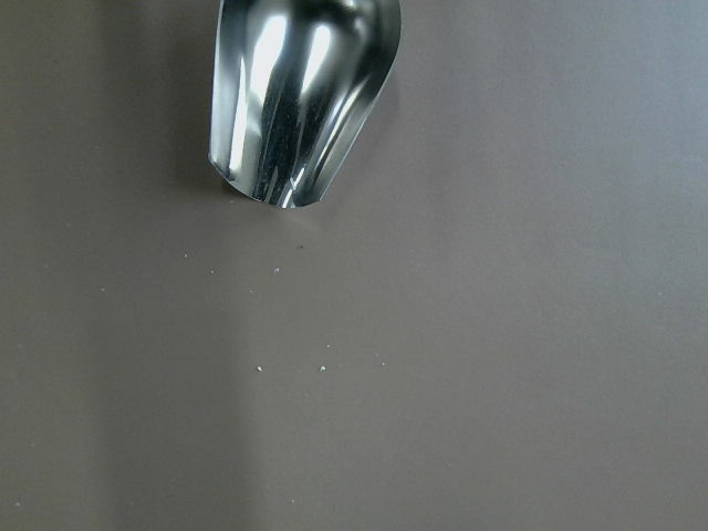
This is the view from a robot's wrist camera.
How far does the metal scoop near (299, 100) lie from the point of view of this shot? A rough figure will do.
29cm.
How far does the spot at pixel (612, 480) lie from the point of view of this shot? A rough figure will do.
33cm.
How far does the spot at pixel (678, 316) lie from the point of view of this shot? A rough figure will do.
33cm.
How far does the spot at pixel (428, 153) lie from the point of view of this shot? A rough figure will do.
32cm.
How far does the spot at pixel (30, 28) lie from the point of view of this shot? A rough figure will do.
30cm.
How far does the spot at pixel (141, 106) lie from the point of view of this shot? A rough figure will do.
31cm.
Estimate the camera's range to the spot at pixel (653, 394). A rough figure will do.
33cm.
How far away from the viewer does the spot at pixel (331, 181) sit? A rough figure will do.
31cm.
